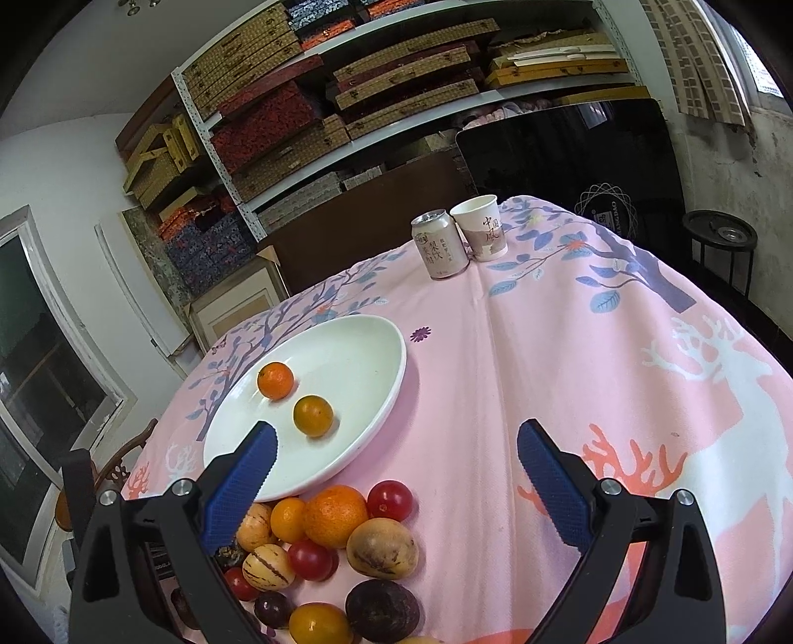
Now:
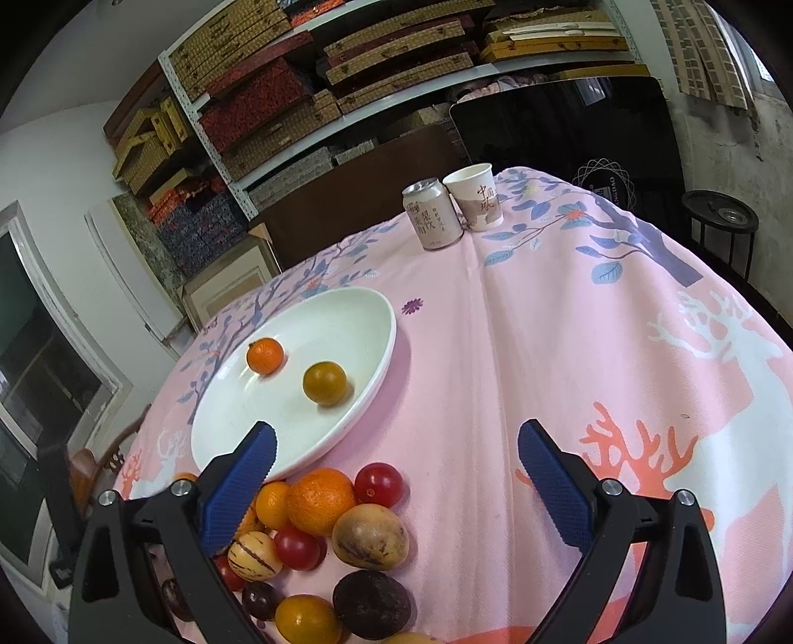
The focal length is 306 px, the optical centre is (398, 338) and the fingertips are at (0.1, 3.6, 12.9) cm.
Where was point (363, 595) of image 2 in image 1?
[375, 602]
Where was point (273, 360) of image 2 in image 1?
[284, 385]
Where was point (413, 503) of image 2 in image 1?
[421, 518]
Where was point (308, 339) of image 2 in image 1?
[318, 364]
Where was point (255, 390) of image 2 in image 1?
[265, 413]
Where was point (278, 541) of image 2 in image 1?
[293, 553]
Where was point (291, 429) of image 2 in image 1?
[303, 449]
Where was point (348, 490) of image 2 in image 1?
[361, 506]
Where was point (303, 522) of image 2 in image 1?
[318, 535]
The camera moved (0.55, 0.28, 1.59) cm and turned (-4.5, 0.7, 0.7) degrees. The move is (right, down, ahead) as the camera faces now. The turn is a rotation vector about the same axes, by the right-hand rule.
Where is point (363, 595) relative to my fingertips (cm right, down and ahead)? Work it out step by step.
In image 1: (375, 602)
Lens distortion: too large to triangulate
Depth by eye ≈ 11.2 cm
Right of the camera ≈ -1.8 cm
Down from the camera ≈ 12.9 cm
From the fingertips = (right, down, depth) - fingertips = (-1.8, 12.9, 11.2) - (0.1, 3.6, 12.9) = (-1.9, 9.3, -1.7) cm
Is that point where the fingertips would close? no
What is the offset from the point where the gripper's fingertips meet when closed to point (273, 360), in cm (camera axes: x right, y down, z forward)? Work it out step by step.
In image 1: (284, 385)
Lens distortion: small
Without the rotation = (284, 385) rotated by (4.5, -0.7, -0.7) degrees = (281, 362)
Shift in x = 281 - 273 = 8 px, too small to triangulate
Depth by eye ≈ 32.9 cm
Right of the camera ≈ -14.3 cm
Down from the camera ≈ 2.6 cm
From the fingertips = (right, down, depth) - fingertips = (-14.3, 2.6, 32.9) - (0.1, 3.6, 12.9) = (-14.4, -1.0, 20.0) cm
Is that point where the fingertips would close? no
